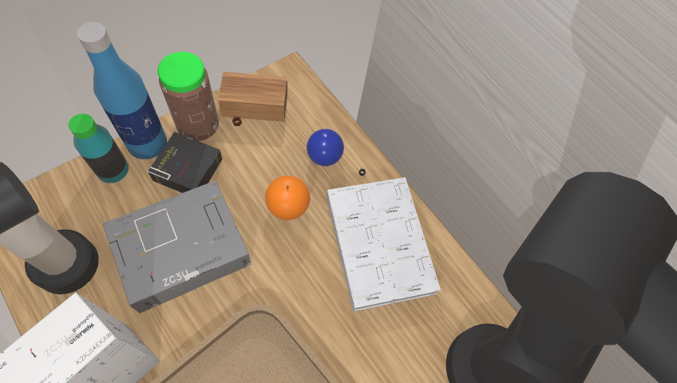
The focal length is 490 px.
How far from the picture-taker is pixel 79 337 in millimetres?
453

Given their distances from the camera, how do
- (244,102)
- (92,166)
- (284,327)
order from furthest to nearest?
1. (244,102)
2. (92,166)
3. (284,327)

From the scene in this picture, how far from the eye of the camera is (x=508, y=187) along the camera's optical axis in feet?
2.872

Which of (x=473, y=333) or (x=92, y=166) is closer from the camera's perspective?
(x=473, y=333)

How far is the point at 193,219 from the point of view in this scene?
64.6cm

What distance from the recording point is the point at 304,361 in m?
0.621

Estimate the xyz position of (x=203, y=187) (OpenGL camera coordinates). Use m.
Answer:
(-0.185, 0.005, -0.668)

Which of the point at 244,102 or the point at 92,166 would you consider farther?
the point at 244,102

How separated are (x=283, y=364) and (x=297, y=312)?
6.8cm

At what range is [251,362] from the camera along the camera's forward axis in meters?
0.615

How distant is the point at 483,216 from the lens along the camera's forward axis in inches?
39.13

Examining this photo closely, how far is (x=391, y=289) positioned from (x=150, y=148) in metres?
0.402

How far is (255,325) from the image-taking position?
63.5 centimetres

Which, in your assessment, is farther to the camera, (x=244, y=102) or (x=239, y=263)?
(x=244, y=102)

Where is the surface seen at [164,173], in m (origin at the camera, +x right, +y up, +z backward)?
(-0.248, 0.026, -0.690)

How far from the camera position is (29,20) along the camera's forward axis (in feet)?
6.105

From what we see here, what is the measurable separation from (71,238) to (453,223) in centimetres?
77.6

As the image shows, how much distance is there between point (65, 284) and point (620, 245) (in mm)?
608

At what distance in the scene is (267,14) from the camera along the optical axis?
1978 millimetres

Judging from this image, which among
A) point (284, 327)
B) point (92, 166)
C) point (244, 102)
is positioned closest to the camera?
point (284, 327)

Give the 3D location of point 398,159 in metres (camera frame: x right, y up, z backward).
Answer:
(0.146, 0.078, -1.173)

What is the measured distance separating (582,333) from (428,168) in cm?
76.3

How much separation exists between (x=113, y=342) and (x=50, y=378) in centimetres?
5.7
